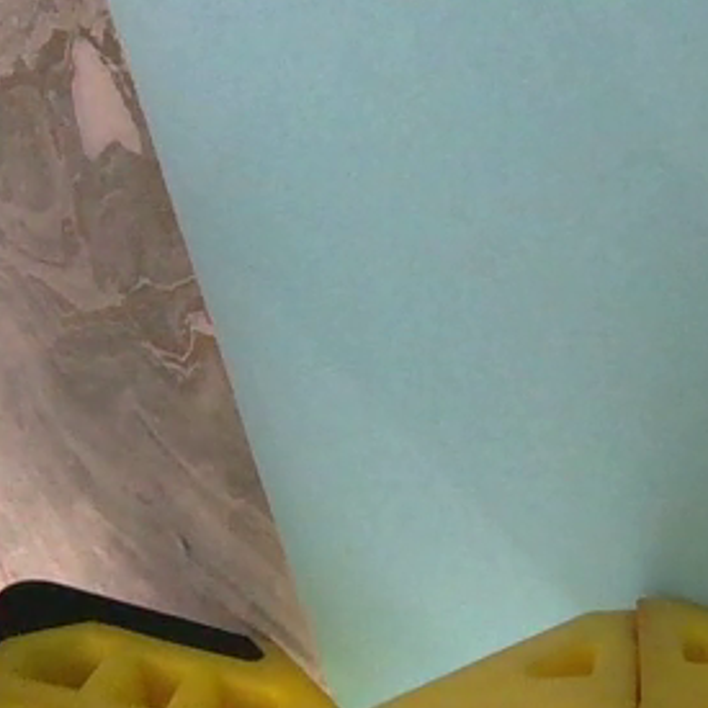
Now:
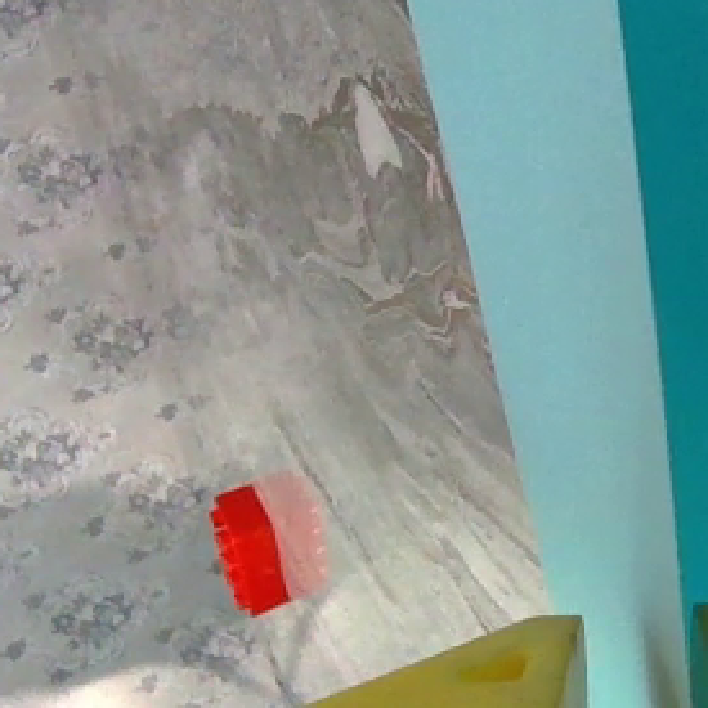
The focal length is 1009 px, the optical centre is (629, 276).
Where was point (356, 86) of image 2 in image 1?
[78, 41]
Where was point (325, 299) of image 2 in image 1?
[0, 299]
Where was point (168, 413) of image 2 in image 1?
out of view
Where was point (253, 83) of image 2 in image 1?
out of view
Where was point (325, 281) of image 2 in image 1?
[2, 277]
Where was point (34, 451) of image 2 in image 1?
out of view
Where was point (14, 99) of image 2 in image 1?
out of view
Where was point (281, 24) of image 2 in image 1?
out of view
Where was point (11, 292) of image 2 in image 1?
out of view
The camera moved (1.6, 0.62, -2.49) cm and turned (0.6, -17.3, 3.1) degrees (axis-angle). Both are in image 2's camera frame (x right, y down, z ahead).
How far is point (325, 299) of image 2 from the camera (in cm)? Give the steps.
Match in image 1: (0, 299)
Lens distortion: too large to triangulate
Depth ≈ 26.0 cm
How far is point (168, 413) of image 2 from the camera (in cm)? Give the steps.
Match in image 1: out of view, so can't triangulate
Depth ≈ 68.4 cm
